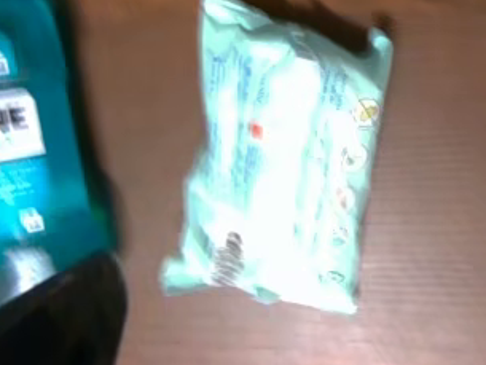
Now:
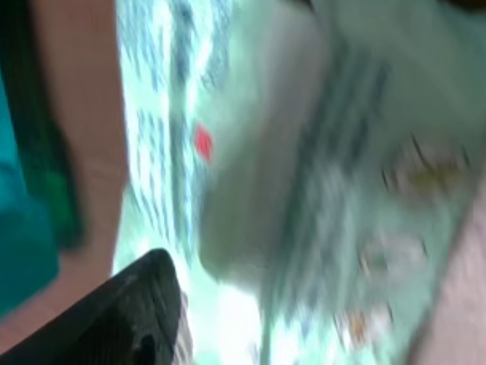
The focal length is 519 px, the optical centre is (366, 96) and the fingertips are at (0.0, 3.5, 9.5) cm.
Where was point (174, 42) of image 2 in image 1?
[242, 85]
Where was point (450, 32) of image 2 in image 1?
[355, 62]
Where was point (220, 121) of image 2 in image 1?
[267, 117]
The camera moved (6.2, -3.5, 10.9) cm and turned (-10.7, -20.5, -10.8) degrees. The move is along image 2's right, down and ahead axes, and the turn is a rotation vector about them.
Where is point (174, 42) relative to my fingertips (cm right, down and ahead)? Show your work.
In image 1: (242, 85)
Lens distortion: small
Without the rotation = (242, 85) rotated by (10.7, 20.5, 10.8) degrees = (443, -19)
Disparity in x = 443 - 174 = 269 px
Pixels from centre = 443 - 366 = 77 px
Depth = (focal length × move right - pixels from centre × move ahead) / disparity = (519 × 6.2 - 77 × 10.9) / 269 = (3217.8 - 839.3) / 269 = 2378.5 / 269 = 8.8 cm
Right of the camera = (x - centre x) × depth / focal length = (174 - 366) × 8.8 / 519 = -3.3 cm
Down from the camera = (y - centre y) × depth / focal length = (42 - 96) × 8.8 / 519 = -0.9 cm
From the fingertips = (right, down, depth) - fingertips = (-3.3, -0.9, 8.8) - (0.0, 3.5, 9.5) = (-3.3, -4.4, -0.7) cm
Would closing now pinch that exact spot? no
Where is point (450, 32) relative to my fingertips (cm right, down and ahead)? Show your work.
In image 1: (355, 62)
Lens distortion: small
Without the rotation = (355, 62) rotated by (10.7, 20.5, 10.8) degrees = (567, -26)
Disparity in x = 567 - 450 = 117 px
Pixels from centre = 567 - 366 = 201 px
Depth = (focal length × move right - pixels from centre × move ahead) / disparity = (519 × 6.2 - 201 × 10.9) / 117 = (3217.8 - 2190.9) / 117 = 1026.9 / 117 = 8.8 cm
Right of the camera = (x - centre x) × depth / focal length = (450 - 366) × 8.8 / 519 = 1.4 cm
Down from the camera = (y - centre y) × depth / focal length = (32 - 96) × 8.8 / 519 = -1.1 cm
From the fingertips = (right, down, depth) - fingertips = (1.4, -1.1, 8.8) - (0.0, 3.5, 9.5) = (1.4, -4.6, -0.7) cm
Would closing now pinch that exact spot? no
